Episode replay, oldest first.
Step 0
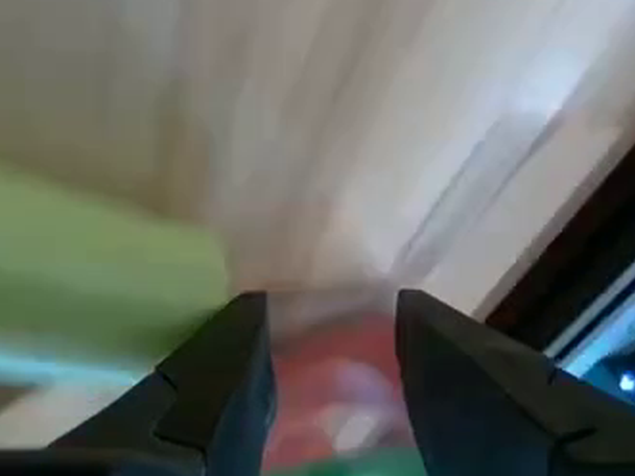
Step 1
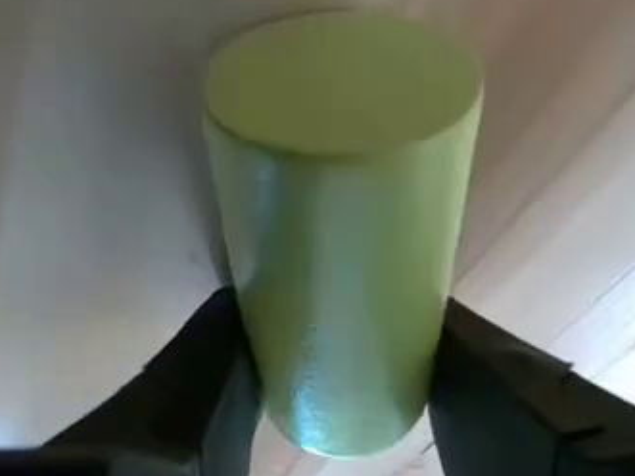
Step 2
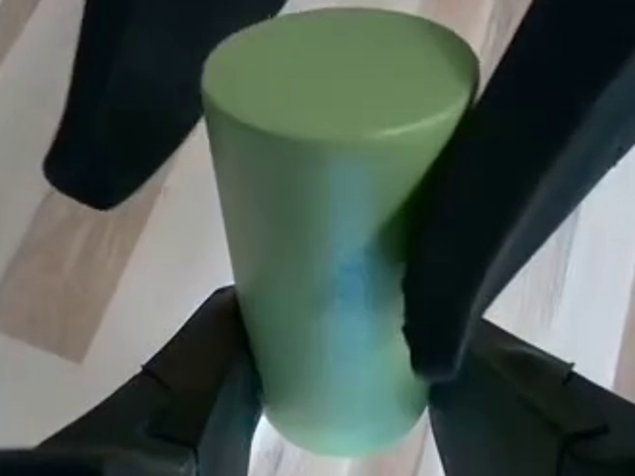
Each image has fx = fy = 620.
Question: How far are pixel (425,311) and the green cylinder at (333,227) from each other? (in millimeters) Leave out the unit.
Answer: 12

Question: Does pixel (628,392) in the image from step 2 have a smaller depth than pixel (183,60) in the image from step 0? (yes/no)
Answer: No

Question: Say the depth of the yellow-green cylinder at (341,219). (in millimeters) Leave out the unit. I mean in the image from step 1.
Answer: 63

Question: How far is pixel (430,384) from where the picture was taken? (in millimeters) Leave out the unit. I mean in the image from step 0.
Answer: 95

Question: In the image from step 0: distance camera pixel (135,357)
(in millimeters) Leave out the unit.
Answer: 96

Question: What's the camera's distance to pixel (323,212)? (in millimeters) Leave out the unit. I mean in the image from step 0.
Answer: 131

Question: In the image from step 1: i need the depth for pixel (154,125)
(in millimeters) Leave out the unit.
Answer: 83

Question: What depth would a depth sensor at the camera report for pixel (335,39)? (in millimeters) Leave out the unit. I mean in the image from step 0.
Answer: 100

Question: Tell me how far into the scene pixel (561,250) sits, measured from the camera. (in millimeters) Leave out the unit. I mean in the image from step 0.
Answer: 174

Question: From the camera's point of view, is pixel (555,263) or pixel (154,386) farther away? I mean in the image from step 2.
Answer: pixel (555,263)

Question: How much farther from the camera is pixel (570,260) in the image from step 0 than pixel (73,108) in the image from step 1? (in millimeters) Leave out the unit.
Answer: 94

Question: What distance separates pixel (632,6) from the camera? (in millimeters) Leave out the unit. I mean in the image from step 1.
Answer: 80

